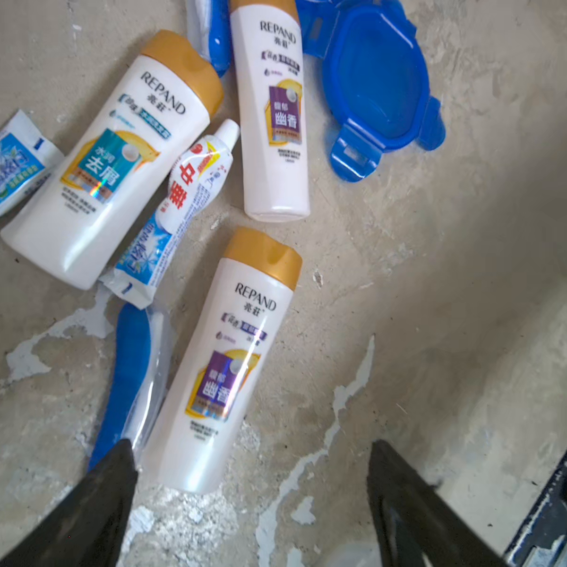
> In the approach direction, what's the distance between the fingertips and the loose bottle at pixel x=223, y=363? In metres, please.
0.054 metres
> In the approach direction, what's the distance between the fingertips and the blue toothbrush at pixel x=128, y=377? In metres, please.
0.048 metres
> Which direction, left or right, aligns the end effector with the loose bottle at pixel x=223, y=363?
left
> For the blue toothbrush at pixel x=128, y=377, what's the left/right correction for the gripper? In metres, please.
left: 0.056 metres
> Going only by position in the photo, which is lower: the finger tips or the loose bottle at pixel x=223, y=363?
the finger tips
